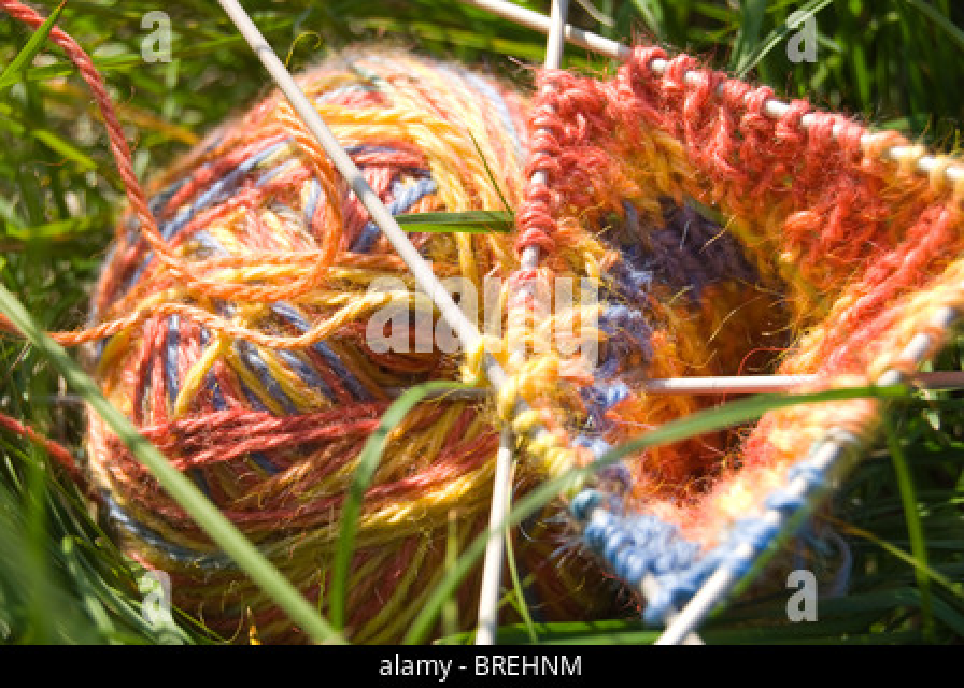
camera-to-ball of yarn at x=308, y=351 distance: 21.5 cm
camera-to-point at x=265, y=332 distance: 21.6 cm
camera-to-blade of grass at x=616, y=454 distance: 17.4 cm
camera-to-point at x=196, y=1 distance: 28.6 cm
camera-to-point at x=351, y=248 distance: 21.8 cm
camera-to-point at x=263, y=340 distance: 21.0 cm
range the blade of grass at x=616, y=454 to the ball of yarn at x=308, y=351: 6.2 cm
